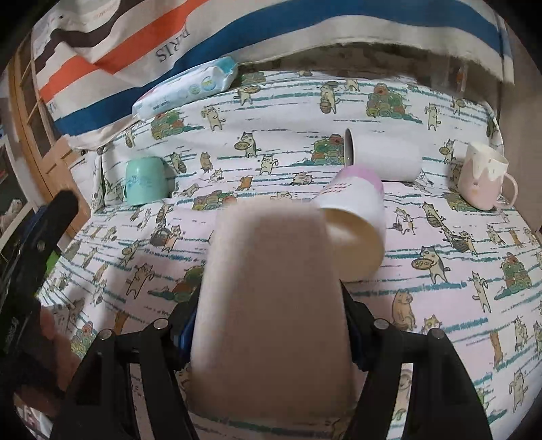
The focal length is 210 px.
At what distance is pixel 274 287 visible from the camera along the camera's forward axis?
79mm

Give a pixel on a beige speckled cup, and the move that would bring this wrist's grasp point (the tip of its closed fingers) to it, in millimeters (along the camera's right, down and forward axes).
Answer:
[271, 304], offset (-1, -7, -54)

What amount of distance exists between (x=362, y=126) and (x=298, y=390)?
1.195 feet

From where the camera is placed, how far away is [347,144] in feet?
1.014

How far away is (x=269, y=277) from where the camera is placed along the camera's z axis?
0.082m

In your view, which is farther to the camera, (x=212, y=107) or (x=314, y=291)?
(x=212, y=107)

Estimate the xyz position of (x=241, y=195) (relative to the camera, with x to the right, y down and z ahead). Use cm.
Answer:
(-4.5, -5.1, 31.5)

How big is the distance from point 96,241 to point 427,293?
525 mm

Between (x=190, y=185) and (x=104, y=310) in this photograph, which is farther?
(x=190, y=185)

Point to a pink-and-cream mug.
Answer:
[480,179]

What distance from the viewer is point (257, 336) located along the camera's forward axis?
0.069 m

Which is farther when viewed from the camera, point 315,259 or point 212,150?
point 212,150

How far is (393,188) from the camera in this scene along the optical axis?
0.881ft

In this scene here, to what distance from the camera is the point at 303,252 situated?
0.089 metres

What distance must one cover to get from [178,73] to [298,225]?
18.73 inches

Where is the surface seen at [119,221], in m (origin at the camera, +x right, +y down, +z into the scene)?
(-0.311, -0.015, 0.345)

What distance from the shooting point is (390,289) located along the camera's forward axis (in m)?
0.163

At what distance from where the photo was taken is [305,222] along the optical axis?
0.323ft

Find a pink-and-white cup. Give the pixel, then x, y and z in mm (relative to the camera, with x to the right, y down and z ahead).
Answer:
(356, 216), at (58, -8, 134)

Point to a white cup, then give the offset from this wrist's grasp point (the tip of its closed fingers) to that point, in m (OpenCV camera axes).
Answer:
(382, 156), offset (0.151, -0.135, 0.113)

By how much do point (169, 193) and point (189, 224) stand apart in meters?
0.168
